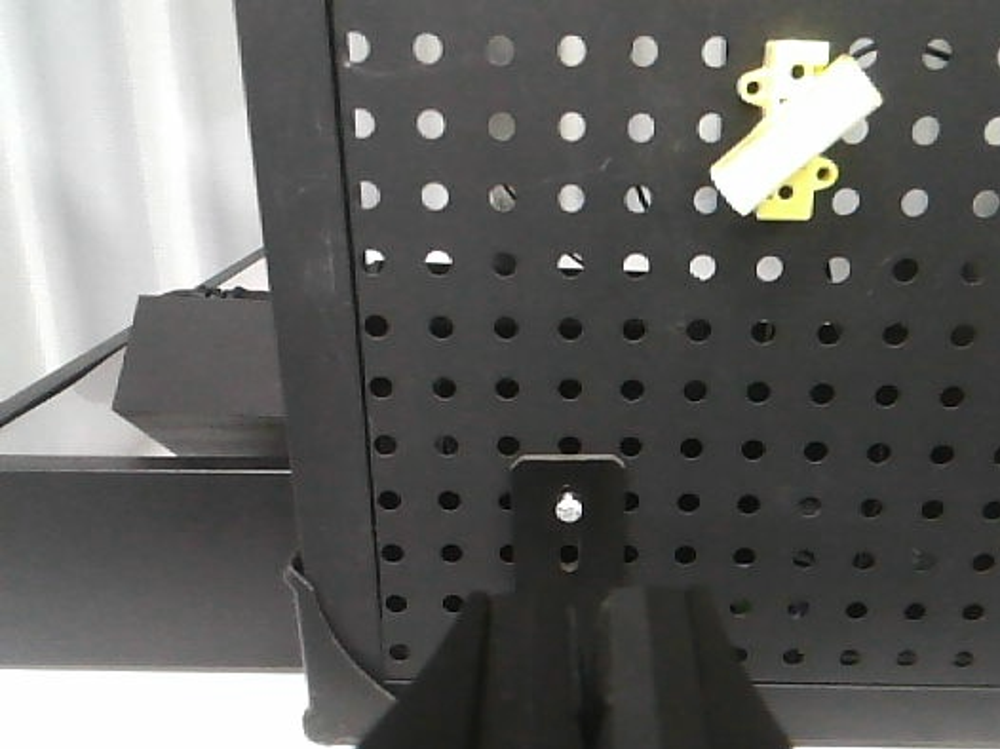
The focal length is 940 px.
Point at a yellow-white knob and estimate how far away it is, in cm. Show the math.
Location: (795, 128)
Edges: (738, 211), (828, 61)
Size in pixels = sqrt((828 - 738)^2 + (211 - 61)^2) = 175 px
True size ≈ 3.8 cm
Distance from the camera = focal length * true size / size in pixels = 940 * 3.8 / 175 = 20.4 cm
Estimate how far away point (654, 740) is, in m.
0.081
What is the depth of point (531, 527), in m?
0.248
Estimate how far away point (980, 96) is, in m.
0.208
